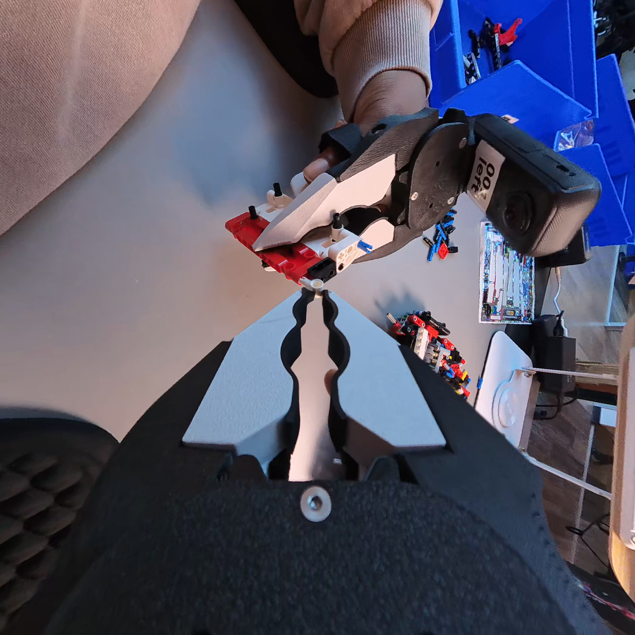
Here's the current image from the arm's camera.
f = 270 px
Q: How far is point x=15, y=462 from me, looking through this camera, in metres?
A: Approx. 0.14 m.
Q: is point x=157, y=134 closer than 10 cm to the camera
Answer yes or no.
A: No.
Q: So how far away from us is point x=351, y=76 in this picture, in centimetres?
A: Approx. 20 cm.
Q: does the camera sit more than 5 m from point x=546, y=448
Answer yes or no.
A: No.
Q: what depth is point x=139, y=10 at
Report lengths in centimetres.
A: Approx. 15 cm.
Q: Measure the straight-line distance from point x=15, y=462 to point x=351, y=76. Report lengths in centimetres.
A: Approx. 33 cm.
